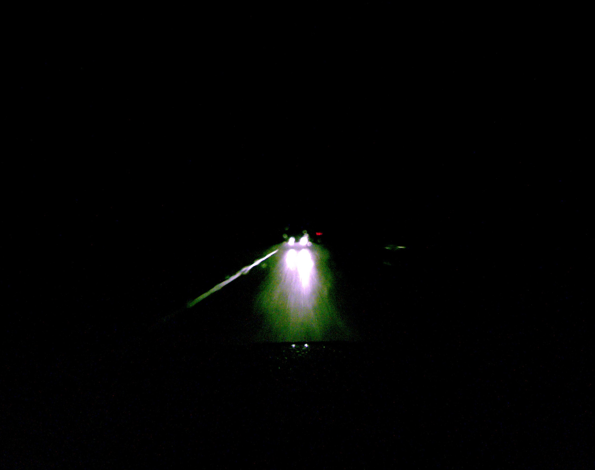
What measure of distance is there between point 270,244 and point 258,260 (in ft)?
65.0

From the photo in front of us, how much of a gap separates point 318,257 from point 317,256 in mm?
385

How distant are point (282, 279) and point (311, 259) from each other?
227 inches

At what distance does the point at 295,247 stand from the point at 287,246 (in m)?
3.72

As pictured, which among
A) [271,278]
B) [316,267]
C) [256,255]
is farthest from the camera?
[256,255]

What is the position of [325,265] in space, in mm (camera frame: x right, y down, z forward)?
(1383, 1465, 10768)

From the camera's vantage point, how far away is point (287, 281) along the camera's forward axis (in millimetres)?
7648

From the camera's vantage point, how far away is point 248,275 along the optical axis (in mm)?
9107

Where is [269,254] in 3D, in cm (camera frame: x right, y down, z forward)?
(-244, 144, 1757)

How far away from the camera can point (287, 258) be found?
1507 centimetres

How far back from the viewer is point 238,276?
8.54m

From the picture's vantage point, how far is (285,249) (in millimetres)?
24232

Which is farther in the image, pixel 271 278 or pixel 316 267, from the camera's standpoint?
pixel 316 267

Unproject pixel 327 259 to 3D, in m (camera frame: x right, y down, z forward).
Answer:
(1.87, 1.43, 13.33)

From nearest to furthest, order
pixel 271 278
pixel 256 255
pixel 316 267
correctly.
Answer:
pixel 271 278
pixel 316 267
pixel 256 255

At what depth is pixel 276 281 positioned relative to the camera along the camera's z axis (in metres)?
7.76

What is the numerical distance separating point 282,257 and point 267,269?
204 inches

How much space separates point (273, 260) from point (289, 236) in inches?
1653

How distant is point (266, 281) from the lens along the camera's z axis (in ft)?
25.7

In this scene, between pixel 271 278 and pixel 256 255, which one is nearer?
pixel 271 278

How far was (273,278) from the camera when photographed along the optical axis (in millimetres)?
8427

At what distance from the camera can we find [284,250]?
23.3m
